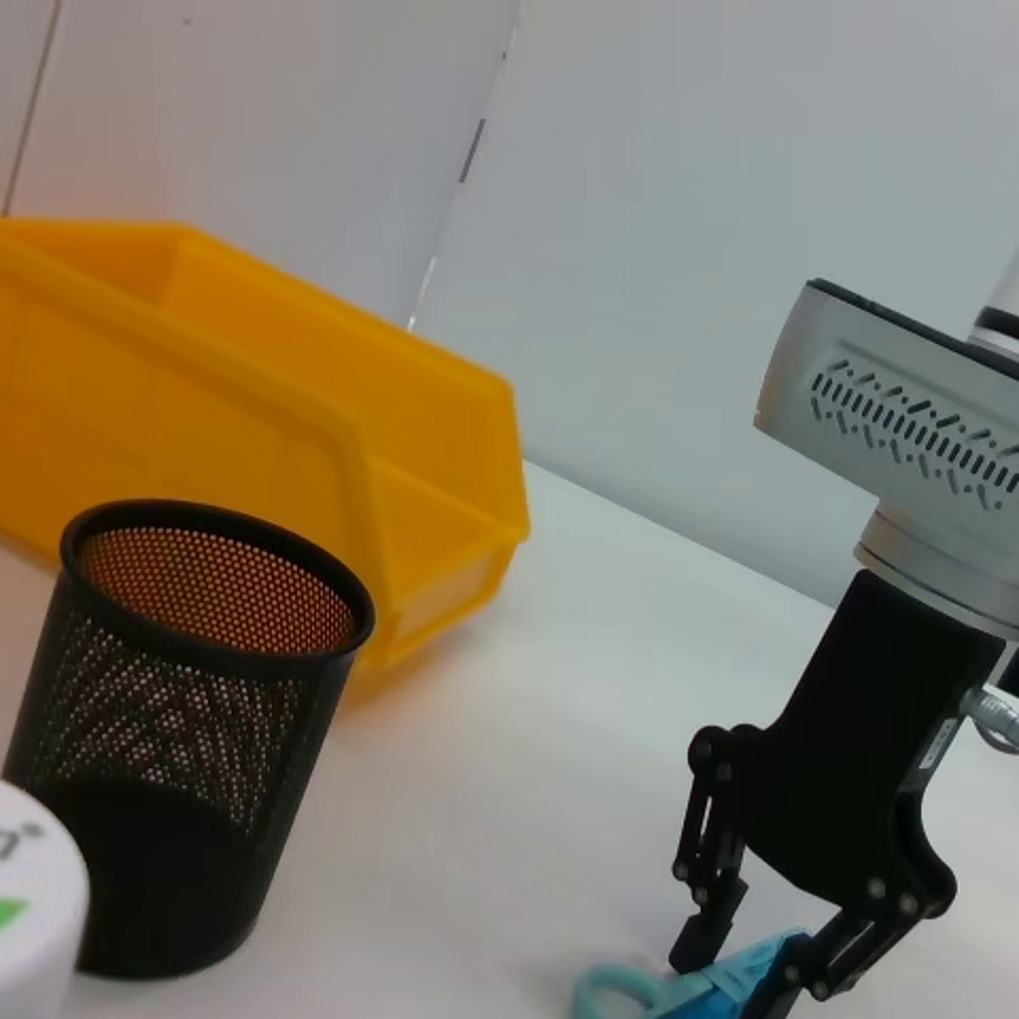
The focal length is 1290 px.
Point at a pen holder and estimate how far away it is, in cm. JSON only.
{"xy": [181, 735], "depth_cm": 32.5}
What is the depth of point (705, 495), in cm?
88.8
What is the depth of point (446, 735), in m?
0.520
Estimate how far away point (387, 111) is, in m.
0.743
